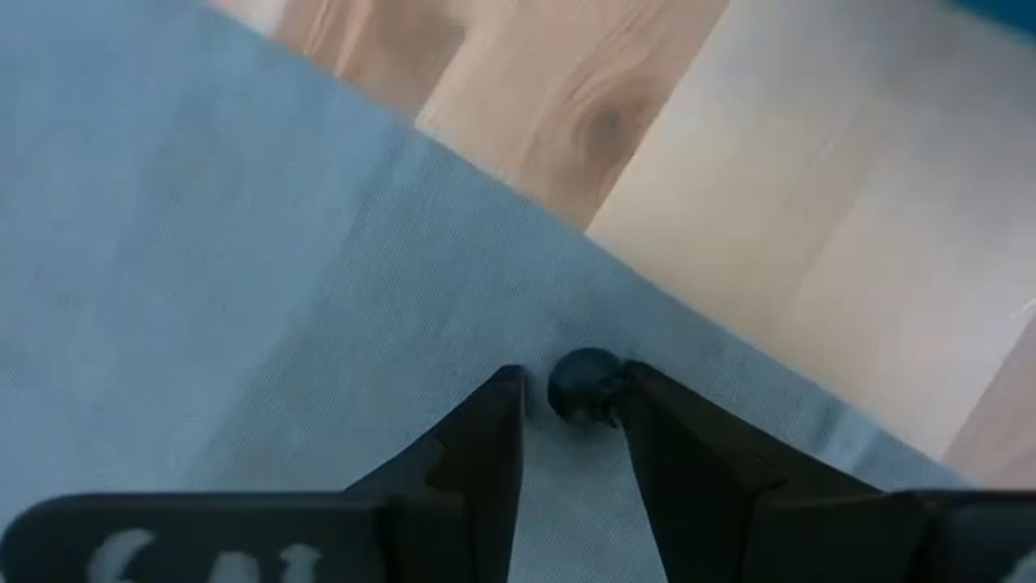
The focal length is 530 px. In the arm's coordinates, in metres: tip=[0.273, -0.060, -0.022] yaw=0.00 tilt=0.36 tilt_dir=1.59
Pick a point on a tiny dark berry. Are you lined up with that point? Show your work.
Tiny dark berry: at (583, 386)
Going straight down, the gripper lands at: (571, 387)
Offset right in the image ~ 0.002 m
Offset up in the image ~ 0.002 m
Image right, in the arm's axes = (cos(yaw), sin(yaw)) = (cos(0.00), sin(0.00)) = (1.000, 0.000)
Image up, in the arm's axes = (-sin(yaw), cos(yaw)) = (0.000, 1.000)
Move = offset right * image right + offset up * image up = 0.002 * (1.000, 0.000) + 0.002 * (0.000, 1.000) = (0.002, 0.002) m
Target = tip + move = (0.273, -0.060) + (0.002, 0.002) = (0.275, -0.058) m
Length of the move = sqrt(0.002**2 + 0.002**2) = 0.003 m
Lined up (within 0.02 m)? 0.003 < 0.02, so yes
